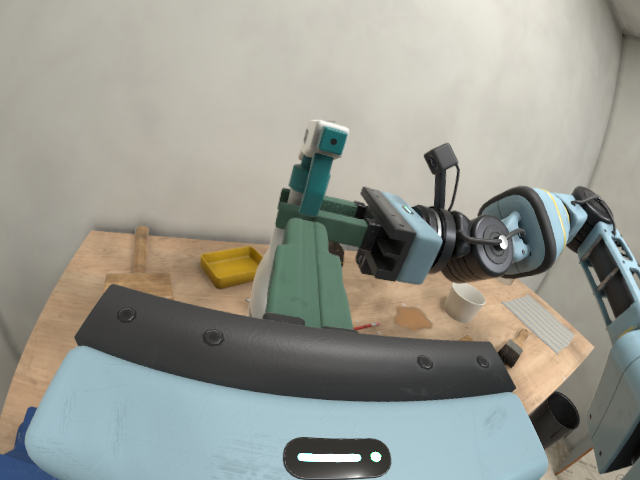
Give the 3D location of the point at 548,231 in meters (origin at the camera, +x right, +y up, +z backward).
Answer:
(0.266, 0.010, -0.262)

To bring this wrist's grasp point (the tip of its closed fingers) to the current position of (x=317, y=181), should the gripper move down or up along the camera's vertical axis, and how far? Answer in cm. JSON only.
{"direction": "up", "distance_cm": 3.9}

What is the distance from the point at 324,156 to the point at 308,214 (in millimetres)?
44

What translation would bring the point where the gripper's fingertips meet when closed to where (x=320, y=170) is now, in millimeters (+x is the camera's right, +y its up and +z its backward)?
(9, 47, -45)

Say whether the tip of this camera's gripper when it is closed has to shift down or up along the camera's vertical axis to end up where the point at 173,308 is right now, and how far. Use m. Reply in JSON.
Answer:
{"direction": "down", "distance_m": 0.017}

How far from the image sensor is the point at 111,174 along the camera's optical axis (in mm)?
521

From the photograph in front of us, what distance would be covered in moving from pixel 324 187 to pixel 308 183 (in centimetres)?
1.2

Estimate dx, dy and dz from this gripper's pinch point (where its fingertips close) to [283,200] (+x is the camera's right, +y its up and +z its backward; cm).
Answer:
(-2.5, 3.5, -11.3)

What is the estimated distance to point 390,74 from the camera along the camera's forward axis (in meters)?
0.62

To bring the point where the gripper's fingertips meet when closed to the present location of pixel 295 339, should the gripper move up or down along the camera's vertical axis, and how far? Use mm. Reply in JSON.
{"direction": "down", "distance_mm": 24}

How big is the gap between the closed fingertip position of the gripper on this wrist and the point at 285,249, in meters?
0.04

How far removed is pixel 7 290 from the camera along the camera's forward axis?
503 millimetres

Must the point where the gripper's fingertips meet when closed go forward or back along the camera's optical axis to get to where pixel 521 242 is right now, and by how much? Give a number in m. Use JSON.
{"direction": "forward", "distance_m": 0.126}

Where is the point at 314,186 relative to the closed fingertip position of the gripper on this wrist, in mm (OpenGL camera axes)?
(5, 36, -47)

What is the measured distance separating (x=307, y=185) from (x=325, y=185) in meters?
0.01

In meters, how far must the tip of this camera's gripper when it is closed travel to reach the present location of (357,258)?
0.14

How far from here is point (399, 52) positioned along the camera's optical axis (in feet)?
1.96

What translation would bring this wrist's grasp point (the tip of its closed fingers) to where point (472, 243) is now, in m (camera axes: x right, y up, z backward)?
(0.154, -0.005, -0.095)

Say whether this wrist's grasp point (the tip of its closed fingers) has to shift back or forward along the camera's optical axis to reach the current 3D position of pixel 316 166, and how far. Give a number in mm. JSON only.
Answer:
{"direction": "forward", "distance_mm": 44}

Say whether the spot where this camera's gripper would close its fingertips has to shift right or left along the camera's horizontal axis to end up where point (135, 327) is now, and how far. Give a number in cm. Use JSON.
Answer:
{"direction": "left", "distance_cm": 3.0}
